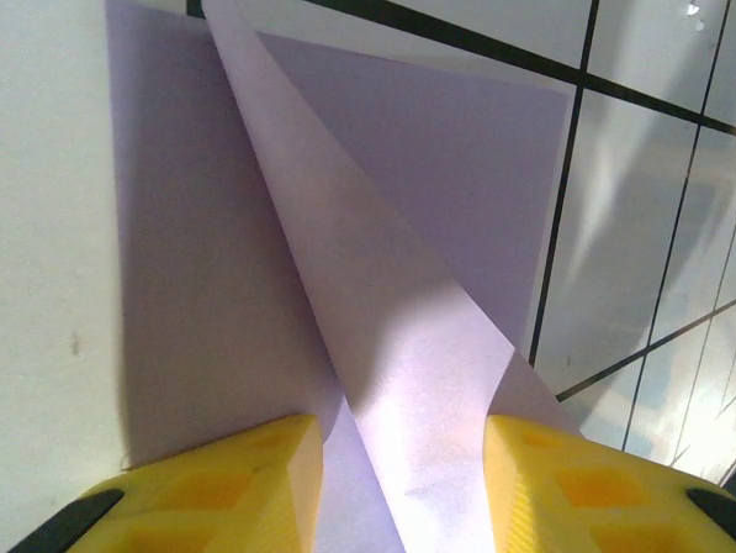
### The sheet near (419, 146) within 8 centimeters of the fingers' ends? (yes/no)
Yes

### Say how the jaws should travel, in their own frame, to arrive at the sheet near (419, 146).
Right by 0.4 centimeters, then up by 5.0 centimeters, then forward by 2.6 centimeters

